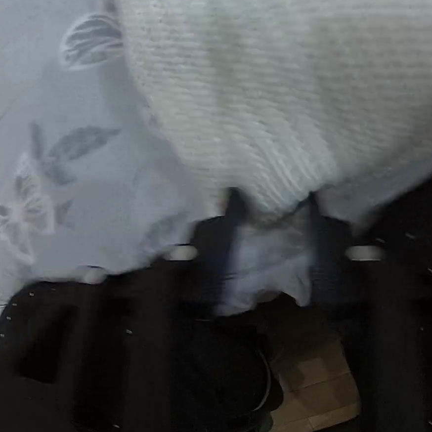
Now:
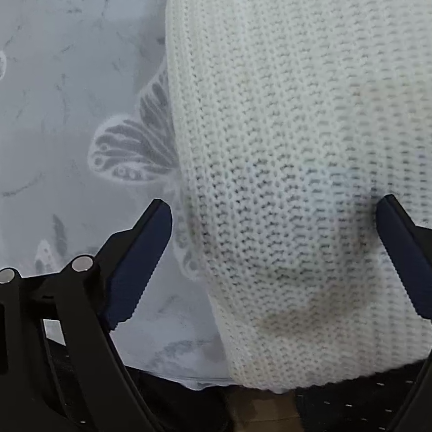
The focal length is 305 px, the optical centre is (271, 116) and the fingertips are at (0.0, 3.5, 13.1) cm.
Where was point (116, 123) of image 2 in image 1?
[82, 21]
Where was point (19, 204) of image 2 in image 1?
out of view
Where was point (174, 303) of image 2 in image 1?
[146, 171]
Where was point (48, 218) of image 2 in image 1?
[25, 128]
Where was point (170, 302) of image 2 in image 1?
[141, 171]
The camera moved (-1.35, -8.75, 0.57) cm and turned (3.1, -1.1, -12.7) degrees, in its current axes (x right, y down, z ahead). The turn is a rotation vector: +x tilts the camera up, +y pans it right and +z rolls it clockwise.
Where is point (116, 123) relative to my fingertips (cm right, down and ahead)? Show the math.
Match in image 1: (82, 21)
Lens distortion: too large to triangulate
Depth ≈ 17.6 cm
Right of the camera ≈ -9.8 cm
Down from the camera ≈ 0.5 cm
Offset = (right, down, depth) - fingertips = (-9.8, 0.5, 17.6) - (0.0, 3.5, 13.1) = (-9.8, -3.0, 4.5) cm
Would the fingertips close on that exact spot? no
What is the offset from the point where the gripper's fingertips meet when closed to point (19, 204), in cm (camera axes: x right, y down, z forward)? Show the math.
Match in image 1: out of view, so can't triangulate
Depth ≈ 15.4 cm
Right of the camera ≈ -18.0 cm
Down from the camera ≈ 6.3 cm
Offset = (right, down, depth) - fingertips = (-18.0, 6.3, 15.4) - (0.0, 3.5, 13.1) = (-18.0, 2.8, 2.3) cm
Would the fingertips close on that exact spot? no
